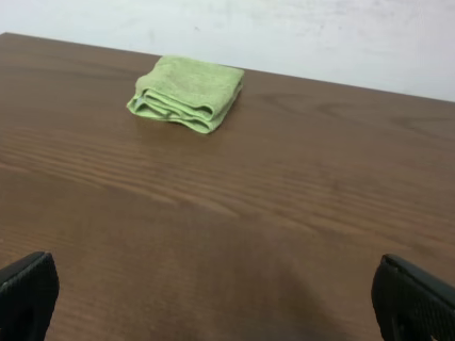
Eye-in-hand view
Input: Would a move to the left bring the gripper in line with the green cloth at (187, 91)?
Output: Yep.
Input: Question for the scene: gripper goes 90 centimeters ahead in its facing direction — is the green cloth still beyond it?
Output: Nope.
